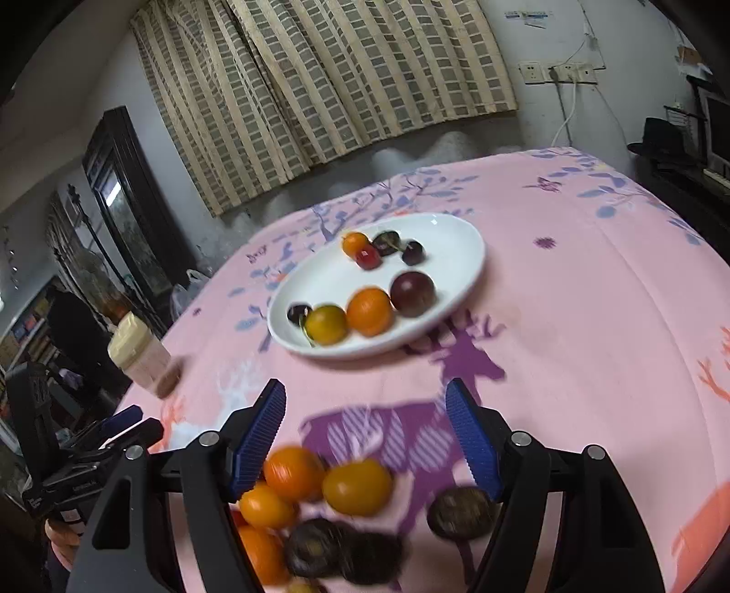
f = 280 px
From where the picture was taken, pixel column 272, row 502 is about 0.144 m away.
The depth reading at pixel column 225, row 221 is 1.324 m.
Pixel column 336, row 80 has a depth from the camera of 0.761 m.
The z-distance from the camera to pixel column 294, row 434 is 0.212 m.
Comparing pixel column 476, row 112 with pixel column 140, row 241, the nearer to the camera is pixel column 476, row 112.
